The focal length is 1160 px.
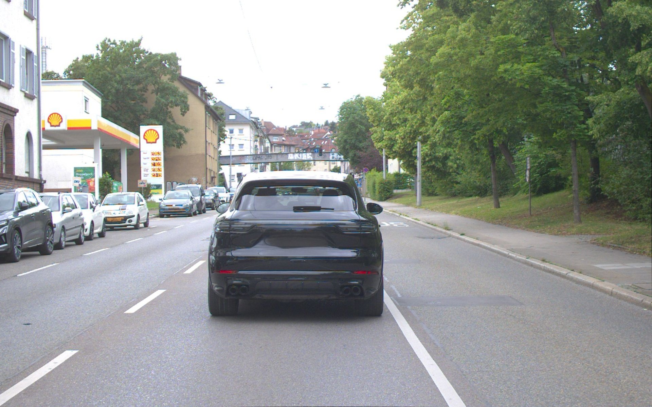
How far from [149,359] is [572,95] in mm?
23889

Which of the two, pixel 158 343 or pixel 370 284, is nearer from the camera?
pixel 158 343

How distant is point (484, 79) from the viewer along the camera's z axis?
39.5 m

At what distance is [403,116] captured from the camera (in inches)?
2925

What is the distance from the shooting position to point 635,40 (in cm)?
2293

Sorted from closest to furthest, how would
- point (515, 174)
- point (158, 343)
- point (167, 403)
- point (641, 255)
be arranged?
1. point (167, 403)
2. point (158, 343)
3. point (641, 255)
4. point (515, 174)

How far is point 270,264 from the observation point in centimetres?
1202

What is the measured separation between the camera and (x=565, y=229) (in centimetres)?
3152

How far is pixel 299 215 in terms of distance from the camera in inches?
479

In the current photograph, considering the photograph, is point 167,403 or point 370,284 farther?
point 370,284

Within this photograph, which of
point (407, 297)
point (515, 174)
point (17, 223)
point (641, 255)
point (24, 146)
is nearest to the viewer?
point (407, 297)

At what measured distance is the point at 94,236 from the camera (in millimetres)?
33067

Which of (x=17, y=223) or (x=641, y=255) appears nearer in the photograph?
(x=641, y=255)

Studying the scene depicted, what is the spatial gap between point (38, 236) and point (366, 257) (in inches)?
613

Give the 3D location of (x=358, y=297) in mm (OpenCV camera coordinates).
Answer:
(363, 1032, 12333)

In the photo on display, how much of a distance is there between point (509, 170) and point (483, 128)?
12330 mm

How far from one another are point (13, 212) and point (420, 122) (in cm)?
3895

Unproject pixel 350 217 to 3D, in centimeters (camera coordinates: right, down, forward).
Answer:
(28, 18, 1215)

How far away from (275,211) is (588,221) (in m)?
21.6

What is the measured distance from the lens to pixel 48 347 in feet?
35.8

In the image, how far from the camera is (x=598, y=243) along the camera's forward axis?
25838 millimetres

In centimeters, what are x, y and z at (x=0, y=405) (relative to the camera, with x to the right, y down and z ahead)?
(-223, 141, 802)

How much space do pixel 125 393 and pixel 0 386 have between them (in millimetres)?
1065
